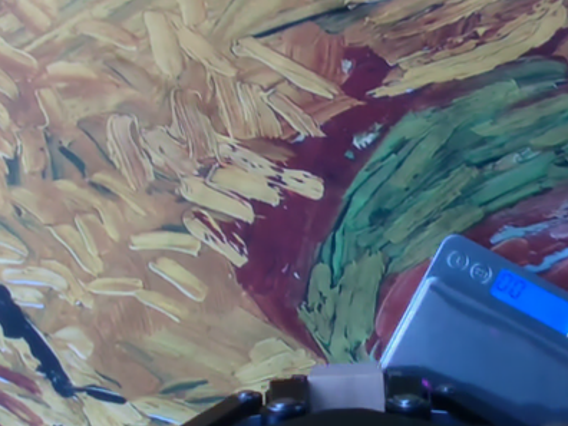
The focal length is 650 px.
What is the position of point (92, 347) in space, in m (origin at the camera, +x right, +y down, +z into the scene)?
(-0.095, 0.068, 0.340)

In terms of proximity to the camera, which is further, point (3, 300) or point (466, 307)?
point (3, 300)

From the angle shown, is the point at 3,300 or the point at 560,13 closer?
the point at 560,13

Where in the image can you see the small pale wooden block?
(346, 387)

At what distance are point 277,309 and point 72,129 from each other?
14.0 cm

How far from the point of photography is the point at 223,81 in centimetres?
34.0

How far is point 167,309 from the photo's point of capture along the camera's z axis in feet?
1.102

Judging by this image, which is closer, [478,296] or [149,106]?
[478,296]

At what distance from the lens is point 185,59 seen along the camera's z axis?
342 mm

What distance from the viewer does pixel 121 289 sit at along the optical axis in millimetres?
340

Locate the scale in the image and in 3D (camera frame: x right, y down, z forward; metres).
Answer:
(497, 343), at (0.101, 0.062, 0.301)

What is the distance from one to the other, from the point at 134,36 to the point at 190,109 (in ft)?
0.159

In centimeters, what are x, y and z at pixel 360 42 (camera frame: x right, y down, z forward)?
(3.9, -8.8, 33.0)

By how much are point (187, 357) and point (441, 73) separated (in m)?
0.192

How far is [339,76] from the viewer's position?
33.2 cm

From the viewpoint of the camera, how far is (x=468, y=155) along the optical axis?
0.320 meters

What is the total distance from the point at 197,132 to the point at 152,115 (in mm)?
24

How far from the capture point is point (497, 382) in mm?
299

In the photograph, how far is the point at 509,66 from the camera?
319 mm
